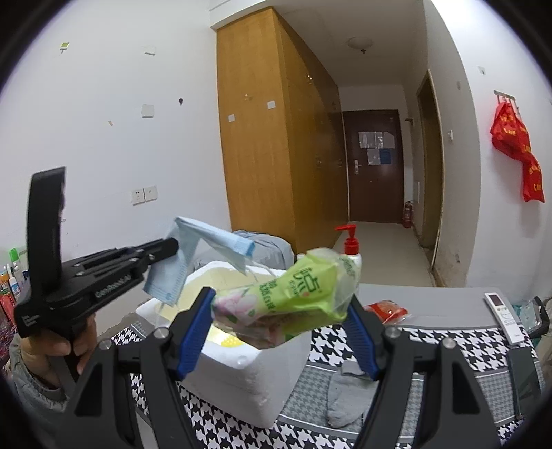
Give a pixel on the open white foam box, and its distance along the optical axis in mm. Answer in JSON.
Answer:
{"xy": [242, 376], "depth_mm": 145}

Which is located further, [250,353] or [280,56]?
[280,56]

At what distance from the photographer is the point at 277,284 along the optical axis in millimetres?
94

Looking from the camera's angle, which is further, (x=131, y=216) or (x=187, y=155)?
(x=187, y=155)

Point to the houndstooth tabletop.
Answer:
[459,349]

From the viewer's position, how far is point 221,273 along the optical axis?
0.34m

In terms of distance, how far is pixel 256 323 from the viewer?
0.10 m

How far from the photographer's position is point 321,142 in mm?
2077

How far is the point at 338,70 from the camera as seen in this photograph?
240.7 cm

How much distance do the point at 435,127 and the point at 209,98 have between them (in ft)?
8.12

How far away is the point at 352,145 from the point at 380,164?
601 millimetres

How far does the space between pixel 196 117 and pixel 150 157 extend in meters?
0.51

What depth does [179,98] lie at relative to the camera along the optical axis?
115.1 centimetres

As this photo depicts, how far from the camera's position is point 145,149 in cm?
101.9

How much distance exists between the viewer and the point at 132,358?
5.8cm

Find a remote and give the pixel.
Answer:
(502, 316)

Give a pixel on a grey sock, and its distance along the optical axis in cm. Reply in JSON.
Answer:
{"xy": [345, 397], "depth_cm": 21.6}

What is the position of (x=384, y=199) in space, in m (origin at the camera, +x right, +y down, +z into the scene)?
(1.931, -0.635, 3.383)

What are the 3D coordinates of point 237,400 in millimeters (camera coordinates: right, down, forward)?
(-41, 177, 172)

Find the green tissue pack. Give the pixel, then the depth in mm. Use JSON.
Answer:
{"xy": [293, 297], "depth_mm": 87}

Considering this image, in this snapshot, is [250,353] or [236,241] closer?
[250,353]

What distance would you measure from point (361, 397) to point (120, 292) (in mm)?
310
